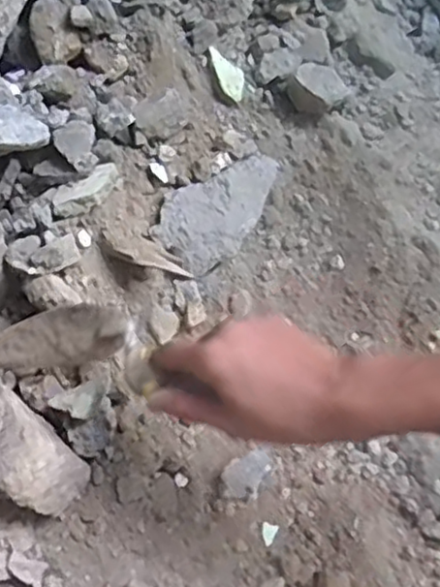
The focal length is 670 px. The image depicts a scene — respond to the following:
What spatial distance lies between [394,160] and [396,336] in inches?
6.85

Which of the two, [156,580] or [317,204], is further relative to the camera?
[317,204]

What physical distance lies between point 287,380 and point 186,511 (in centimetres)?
21.3

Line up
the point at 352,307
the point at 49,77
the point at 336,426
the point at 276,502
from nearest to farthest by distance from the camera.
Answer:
1. the point at 336,426
2. the point at 49,77
3. the point at 276,502
4. the point at 352,307

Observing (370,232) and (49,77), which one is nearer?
(49,77)

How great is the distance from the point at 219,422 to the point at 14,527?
0.218 m

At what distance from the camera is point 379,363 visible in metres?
0.419

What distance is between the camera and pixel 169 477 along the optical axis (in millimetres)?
597

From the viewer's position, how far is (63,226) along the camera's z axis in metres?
0.567

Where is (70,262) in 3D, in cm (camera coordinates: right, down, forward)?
(-12.5, -2.5, 55.1)

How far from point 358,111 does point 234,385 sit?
1.199 feet

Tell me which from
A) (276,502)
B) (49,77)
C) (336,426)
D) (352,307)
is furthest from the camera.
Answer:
(352,307)

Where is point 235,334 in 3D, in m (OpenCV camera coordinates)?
(0.010, 0.026, 0.451)

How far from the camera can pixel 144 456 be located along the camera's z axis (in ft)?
1.922

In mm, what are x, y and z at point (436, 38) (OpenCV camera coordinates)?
(258, -304, 791)

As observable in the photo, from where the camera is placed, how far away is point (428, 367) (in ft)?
1.318

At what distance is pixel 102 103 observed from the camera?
0.586m

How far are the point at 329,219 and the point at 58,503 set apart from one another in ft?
1.175

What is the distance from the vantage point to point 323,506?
614 mm

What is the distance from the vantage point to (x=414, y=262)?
2.218 feet

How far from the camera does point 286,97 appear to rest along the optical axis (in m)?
0.663

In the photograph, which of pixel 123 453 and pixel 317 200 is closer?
pixel 123 453

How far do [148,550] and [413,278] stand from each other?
34.5cm
